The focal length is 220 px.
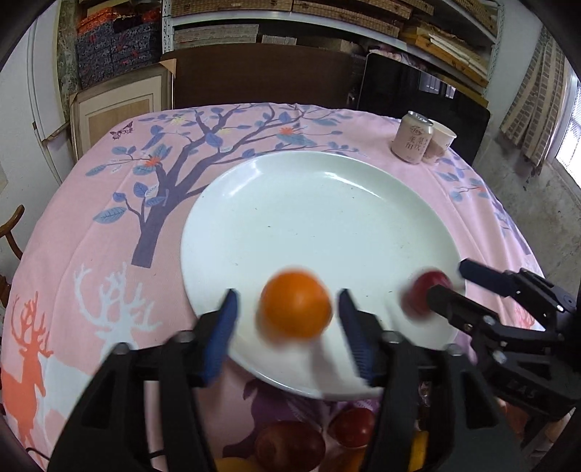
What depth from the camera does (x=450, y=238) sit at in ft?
0.62

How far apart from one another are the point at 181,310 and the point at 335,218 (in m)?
0.17

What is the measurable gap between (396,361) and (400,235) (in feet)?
0.62

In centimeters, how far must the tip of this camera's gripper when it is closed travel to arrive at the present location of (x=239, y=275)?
5.9

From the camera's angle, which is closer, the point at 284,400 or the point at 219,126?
the point at 284,400

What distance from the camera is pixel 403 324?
0.16 metres

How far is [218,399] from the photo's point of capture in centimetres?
11.9

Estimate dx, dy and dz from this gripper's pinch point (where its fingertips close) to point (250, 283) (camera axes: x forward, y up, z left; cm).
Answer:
(4.2, 0.0, 2.9)

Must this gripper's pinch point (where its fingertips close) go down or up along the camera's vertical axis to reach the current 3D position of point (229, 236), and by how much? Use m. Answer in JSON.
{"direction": "up", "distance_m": 0.037}

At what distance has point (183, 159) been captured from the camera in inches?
10.79

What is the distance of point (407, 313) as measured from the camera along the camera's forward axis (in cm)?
16.5

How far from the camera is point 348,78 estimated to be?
2.749 ft

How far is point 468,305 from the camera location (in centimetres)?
9.4

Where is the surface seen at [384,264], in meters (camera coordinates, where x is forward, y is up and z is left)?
(0.197, -0.024, -0.092)

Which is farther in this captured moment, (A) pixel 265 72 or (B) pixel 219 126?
(A) pixel 265 72

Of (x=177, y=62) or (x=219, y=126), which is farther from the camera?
(x=177, y=62)

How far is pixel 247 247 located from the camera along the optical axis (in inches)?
7.59

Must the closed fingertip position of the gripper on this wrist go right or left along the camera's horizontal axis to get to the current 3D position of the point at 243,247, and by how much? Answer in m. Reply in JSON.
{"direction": "left", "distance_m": 0.037}

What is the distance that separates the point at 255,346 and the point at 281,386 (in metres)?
0.04

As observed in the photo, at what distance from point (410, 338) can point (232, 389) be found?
0.457 ft

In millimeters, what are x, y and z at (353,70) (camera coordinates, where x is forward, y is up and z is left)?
(806, 807, -318)

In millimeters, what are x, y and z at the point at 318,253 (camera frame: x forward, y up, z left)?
(198, -13, -28)

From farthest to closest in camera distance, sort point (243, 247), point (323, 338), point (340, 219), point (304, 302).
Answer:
point (340, 219) > point (243, 247) > point (323, 338) > point (304, 302)

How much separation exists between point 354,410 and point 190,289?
133 millimetres

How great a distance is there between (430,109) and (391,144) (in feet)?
2.98

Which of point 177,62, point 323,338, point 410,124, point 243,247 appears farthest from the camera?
point 177,62

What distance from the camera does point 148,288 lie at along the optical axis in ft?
0.53
